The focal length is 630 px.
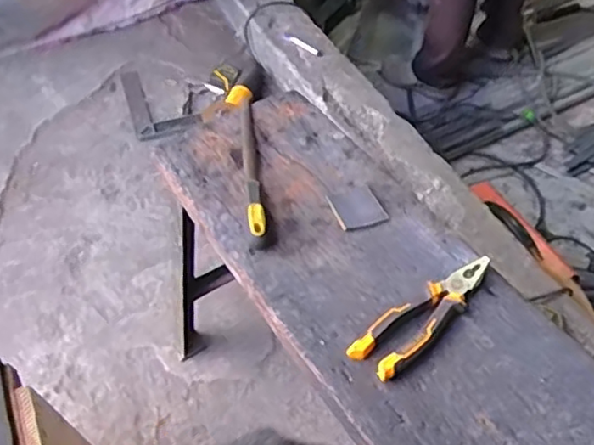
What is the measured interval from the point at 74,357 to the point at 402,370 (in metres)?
0.705

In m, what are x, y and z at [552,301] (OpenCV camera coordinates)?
(0.436, 0.135, 1.076)

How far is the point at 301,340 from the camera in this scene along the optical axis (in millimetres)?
672

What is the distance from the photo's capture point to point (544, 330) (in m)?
0.676

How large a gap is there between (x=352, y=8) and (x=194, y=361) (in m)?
1.646

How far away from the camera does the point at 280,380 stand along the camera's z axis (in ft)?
3.523

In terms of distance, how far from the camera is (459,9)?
1.826 meters

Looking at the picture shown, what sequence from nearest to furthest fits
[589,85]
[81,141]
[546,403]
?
[546,403] < [81,141] < [589,85]

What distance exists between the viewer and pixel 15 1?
1.545m

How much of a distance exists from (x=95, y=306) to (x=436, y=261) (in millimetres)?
716

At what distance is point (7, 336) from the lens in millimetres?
1147

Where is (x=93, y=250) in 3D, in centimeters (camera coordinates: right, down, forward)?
(-41.7, 5.7, 129.3)

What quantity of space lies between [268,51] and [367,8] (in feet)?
2.778

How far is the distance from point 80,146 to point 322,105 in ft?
1.945

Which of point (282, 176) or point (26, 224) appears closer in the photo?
point (282, 176)

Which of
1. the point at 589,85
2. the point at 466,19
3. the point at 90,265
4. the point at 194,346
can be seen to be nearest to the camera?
the point at 194,346

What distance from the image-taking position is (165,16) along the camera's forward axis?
188.7 cm

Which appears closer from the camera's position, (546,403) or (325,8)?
(546,403)

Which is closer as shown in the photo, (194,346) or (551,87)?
(194,346)

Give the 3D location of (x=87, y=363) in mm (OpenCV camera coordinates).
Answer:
(-369, 248, 1112)

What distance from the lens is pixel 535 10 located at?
2.514m

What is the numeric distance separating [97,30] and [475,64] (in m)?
1.229

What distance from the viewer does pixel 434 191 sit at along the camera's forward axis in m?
1.260
